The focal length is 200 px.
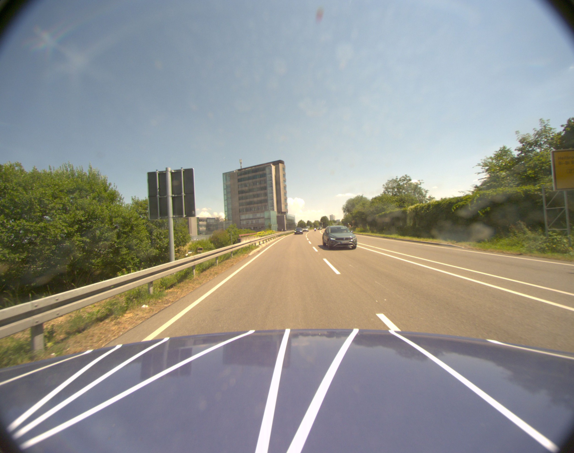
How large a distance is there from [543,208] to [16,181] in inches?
965

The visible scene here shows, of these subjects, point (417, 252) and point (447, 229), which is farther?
point (447, 229)

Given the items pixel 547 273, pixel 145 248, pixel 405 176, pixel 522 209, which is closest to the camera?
pixel 547 273

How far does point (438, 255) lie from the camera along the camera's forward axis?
10.3m

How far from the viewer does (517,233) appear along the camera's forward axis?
11.9 meters

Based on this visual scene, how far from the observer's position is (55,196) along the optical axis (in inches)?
365

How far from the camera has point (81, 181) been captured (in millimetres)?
12414

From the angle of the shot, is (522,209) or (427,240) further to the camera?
(427,240)

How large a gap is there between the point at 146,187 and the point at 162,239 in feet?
47.5

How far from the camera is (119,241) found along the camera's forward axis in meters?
12.6

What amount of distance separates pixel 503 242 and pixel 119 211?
23517mm

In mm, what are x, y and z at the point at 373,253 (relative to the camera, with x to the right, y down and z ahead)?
(4875, 1427, 11514)

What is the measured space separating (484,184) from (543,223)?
7.44 metres

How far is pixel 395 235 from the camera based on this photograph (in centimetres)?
2244

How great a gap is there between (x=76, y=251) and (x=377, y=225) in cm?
3504

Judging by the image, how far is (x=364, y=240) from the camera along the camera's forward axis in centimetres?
2120

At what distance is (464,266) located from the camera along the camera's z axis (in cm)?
762

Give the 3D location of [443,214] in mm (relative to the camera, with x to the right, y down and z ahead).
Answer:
(12630, -1184, 16351)

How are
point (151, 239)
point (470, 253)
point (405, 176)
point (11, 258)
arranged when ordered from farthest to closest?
point (405, 176), point (151, 239), point (470, 253), point (11, 258)

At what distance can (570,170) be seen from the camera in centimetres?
862

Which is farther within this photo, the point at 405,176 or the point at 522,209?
the point at 405,176

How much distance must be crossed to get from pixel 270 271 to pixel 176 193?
4929 millimetres

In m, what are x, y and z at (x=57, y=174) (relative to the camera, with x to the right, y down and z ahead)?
(-13.79, -3.25, 12.06)
